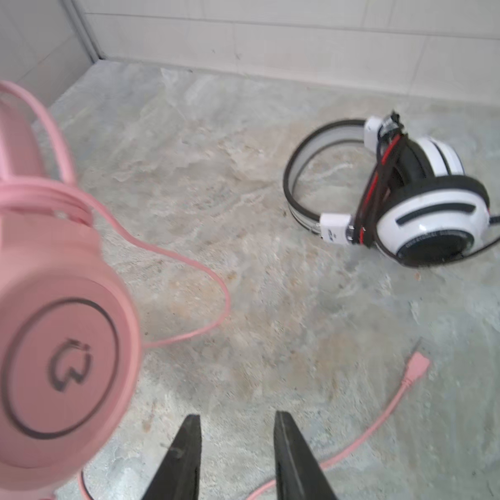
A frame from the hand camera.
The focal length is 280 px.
To get my fingers lined up with the white-and-black headset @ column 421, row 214, which way and how far do I move sideways? Reply in plain English. With respect to the gripper tips, the lateral displacement of the white-and-black headset is 17.8 cm to the right.
remaining gripper advance to the white-and-black headset? Reply in plain English. To be level with the white-and-black headset, the gripper must still advance 19.4 cm.
Vertically, in the tool's frame, how far is it from the tool tip's line to the white-and-black headset? Reply in plain English. Relative to where the jaws point in the wrist view, the white-and-black headset is 1.1 cm up.
